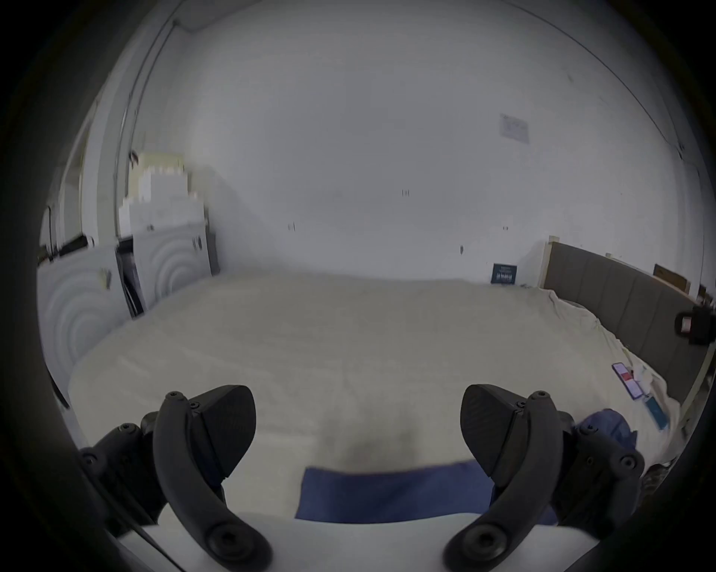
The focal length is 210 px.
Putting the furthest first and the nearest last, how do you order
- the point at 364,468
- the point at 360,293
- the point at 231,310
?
the point at 360,293
the point at 231,310
the point at 364,468

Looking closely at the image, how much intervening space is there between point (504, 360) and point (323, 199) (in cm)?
109.8

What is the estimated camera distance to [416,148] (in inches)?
36.90

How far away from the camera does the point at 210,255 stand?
1.307 m

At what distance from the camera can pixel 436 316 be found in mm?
694

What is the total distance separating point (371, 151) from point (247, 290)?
0.933m

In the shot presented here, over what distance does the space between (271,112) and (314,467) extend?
5.183 feet

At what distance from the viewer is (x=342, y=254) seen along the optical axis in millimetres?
1183

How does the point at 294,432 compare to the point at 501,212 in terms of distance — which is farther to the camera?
the point at 501,212

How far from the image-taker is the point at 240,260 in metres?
1.285

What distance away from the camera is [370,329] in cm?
61.1

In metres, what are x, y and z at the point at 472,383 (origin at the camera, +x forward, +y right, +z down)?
(0.405, 0.260, 0.222)

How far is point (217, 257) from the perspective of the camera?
1.307m

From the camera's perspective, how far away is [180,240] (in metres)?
0.906

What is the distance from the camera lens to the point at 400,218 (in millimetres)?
1077

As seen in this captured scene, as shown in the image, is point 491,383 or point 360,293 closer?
point 491,383

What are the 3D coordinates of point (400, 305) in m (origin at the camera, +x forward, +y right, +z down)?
(0.784, 0.157, 0.070)

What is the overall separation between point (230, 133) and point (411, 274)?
151.2 centimetres

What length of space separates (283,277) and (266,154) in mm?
767

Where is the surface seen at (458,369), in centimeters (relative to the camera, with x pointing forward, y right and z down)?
(44.0, 23.7, 19.5)

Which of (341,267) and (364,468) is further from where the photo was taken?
(341,267)

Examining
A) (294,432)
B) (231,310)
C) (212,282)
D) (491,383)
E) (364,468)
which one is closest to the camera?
(364,468)

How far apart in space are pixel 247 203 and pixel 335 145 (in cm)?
64.5
